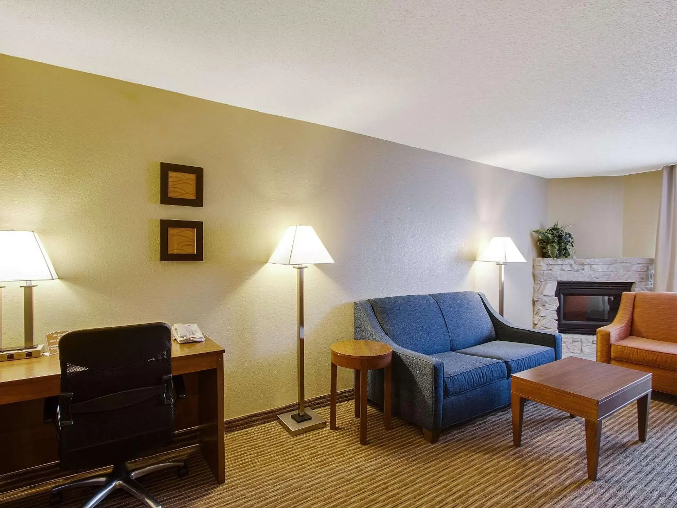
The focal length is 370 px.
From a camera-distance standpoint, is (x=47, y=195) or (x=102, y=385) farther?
(x=47, y=195)

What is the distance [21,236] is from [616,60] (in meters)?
3.32

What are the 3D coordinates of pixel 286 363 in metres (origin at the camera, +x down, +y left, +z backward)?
(0.87, 0.42, -2.95)

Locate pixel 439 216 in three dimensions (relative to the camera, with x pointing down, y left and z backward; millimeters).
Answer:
(-402, -1066, -3966)

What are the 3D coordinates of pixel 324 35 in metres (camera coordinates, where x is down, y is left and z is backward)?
(-1.09, 0.07, -1.86)

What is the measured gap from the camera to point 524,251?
4944mm

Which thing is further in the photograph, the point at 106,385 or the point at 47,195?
the point at 47,195

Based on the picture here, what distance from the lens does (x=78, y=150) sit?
2.17m

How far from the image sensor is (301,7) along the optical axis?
1648 millimetres

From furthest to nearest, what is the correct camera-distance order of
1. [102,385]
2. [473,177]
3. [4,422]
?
[473,177], [4,422], [102,385]

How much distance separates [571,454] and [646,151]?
10.5 ft

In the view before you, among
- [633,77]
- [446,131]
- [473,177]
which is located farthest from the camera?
[473,177]

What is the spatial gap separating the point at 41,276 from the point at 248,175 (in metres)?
1.44

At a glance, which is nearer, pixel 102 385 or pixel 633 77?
pixel 102 385

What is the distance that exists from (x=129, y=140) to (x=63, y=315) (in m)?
1.14

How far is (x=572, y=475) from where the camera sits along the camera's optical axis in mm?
2217

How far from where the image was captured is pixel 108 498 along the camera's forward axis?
194 centimetres

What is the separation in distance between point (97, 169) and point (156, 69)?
0.70 m

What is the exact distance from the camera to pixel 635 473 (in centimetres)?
225

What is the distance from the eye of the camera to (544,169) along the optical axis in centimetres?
471

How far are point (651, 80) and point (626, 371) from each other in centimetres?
194

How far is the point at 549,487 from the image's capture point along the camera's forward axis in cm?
210

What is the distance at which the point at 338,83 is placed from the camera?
93.2 inches
